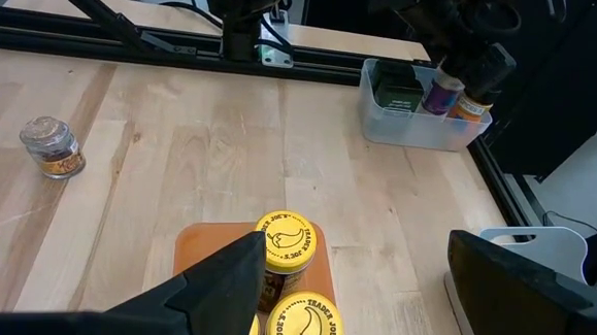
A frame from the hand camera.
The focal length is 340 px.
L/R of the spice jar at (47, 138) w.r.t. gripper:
left
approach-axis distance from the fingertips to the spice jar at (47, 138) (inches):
8.7
